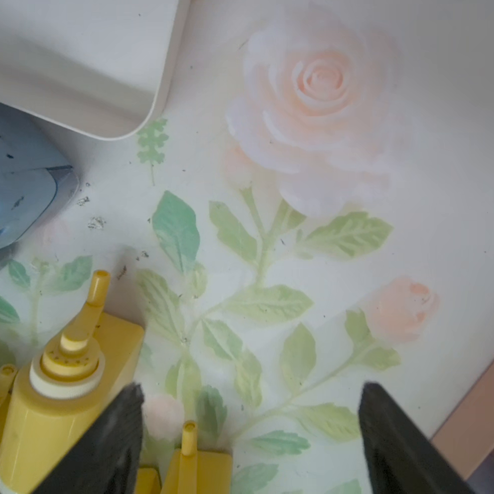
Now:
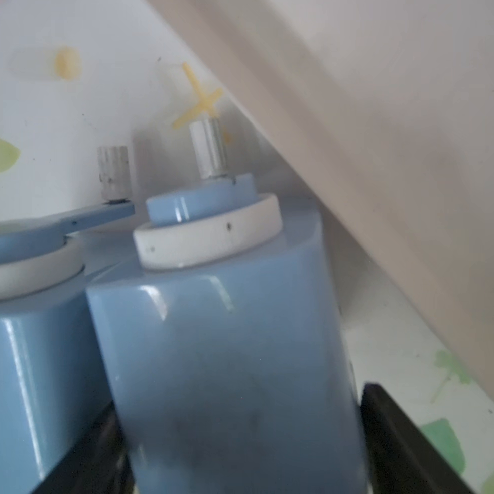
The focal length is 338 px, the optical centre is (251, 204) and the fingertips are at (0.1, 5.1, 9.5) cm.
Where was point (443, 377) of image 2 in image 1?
[149, 166]
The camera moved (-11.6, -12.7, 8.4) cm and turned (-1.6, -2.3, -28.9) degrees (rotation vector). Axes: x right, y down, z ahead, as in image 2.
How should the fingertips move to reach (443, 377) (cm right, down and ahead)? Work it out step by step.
Match in image 1: (149, 166)
Lens distortion: small
With the camera's turn undone = (149, 166) rotated by (1.6, 2.3, 28.9) degrees = (196, 116)
Parallax in y = 116 - 377 = -261 px
Pixels from centre = 116 - 204 = -88 px
Depth = (focal length * move down - pixels from centre * move ahead) / parallax = (338 * (-12.7) - (-88) * 8.4) / (-261) = (-4292.6 - (-739.2)) / (-261) = -3553.4 / (-261) = 13.6 cm
Right of the camera ≈ 7.8 cm
Down from the camera ≈ 6.5 cm
Offset = (right, down, depth) - fingertips = (7.8, 6.5, 13.6) - (0.1, 5.1, 9.5) = (7.7, 1.4, 4.1) cm
Would the fingertips close on that exact spot? no
